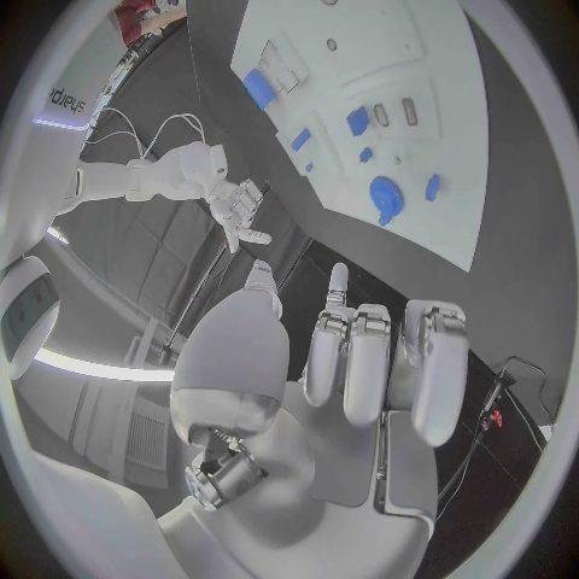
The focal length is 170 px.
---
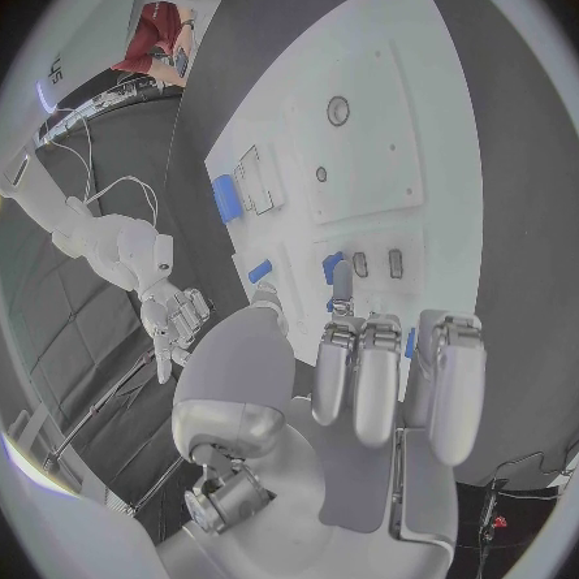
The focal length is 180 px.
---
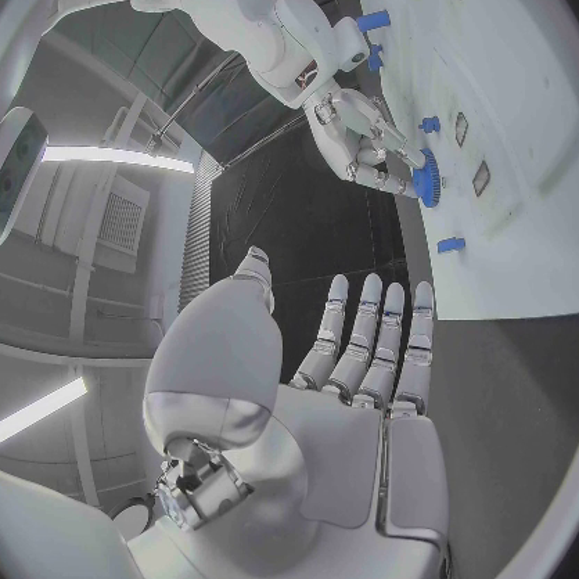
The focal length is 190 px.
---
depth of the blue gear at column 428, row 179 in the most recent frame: 16.3 centimeters
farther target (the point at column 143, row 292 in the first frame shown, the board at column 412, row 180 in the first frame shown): The point at column 143, row 292 in the first frame shown
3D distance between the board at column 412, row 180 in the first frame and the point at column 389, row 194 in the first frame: 4.3 centimeters
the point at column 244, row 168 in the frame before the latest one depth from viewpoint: 20.4 centimeters
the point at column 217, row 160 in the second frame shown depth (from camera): 26.5 centimeters
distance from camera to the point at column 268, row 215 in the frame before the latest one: 24.0 centimeters
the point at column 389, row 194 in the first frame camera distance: 19.6 centimeters
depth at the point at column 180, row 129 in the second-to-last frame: 33.4 centimeters
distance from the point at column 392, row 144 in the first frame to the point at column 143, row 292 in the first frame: 148.7 centimeters
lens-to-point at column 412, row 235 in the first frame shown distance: 21.7 centimeters
